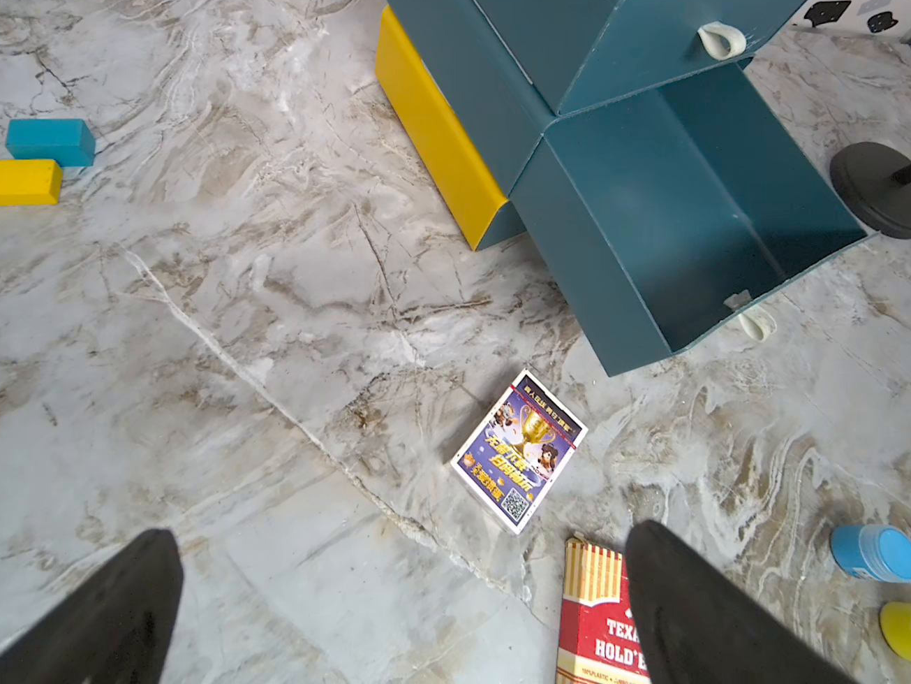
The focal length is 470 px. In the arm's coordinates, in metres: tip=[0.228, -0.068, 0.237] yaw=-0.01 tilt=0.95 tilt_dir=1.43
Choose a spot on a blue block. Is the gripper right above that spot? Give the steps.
Blue block: pixel (62, 140)
Where the gripper would land: (339, 536)
Error right in the image ≈ -0.222 m
Error up in the image ≈ 0.246 m
Image right, in the arm's axes = (cos(yaw), sin(yaw)) = (cos(-0.01), sin(-0.01)) = (1.000, -0.010)
Image up, in the arm's axes = (-sin(yaw), cos(yaw)) = (0.010, 1.000)
Move = error right · image right + error up · image up = -0.222 · (1.000, -0.010) + 0.246 · (0.010, 1.000) = (-0.220, 0.248) m
Goal = tip + move = (0.228, -0.068) + (-0.220, 0.248) = (0.008, 0.180) m
Distance to move = √((-0.220)² + 0.248²) = 0.332 m
Lined up (within 0.02 m)? 0.332 ≥ 0.02, so no
